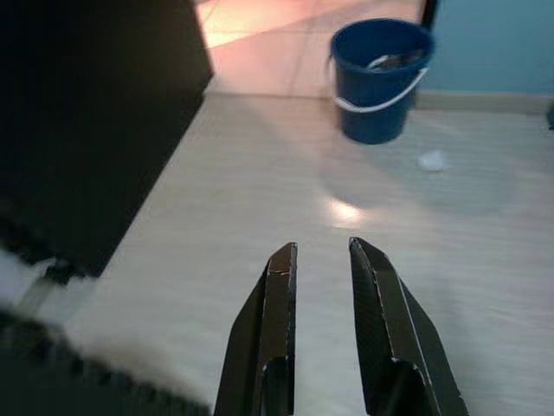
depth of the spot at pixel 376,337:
7.4 centimetres.
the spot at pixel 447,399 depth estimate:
6.3 centimetres.
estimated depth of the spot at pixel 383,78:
88.6 centimetres.
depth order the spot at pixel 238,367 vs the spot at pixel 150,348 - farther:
The spot at pixel 150,348.
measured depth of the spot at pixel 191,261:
91.0 centimetres.
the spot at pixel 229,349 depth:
7.4 centimetres.
